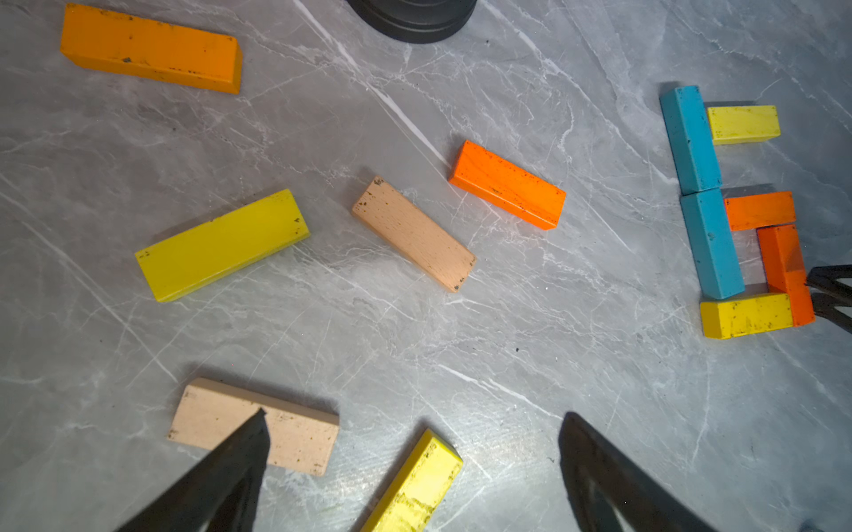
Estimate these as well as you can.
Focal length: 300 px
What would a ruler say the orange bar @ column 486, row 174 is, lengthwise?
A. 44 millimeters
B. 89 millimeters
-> B. 89 millimeters
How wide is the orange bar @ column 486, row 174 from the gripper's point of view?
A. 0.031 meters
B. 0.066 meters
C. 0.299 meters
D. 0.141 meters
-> A. 0.031 meters
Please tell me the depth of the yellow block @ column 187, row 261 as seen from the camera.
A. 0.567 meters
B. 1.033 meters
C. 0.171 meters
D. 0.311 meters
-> C. 0.171 meters
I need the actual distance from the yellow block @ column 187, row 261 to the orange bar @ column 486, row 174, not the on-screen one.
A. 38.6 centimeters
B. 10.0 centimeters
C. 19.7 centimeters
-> C. 19.7 centimeters
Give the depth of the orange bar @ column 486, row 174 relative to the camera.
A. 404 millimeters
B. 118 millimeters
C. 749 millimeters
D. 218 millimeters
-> D. 218 millimeters
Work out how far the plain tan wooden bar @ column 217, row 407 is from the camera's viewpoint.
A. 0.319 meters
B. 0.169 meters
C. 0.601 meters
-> B. 0.169 meters
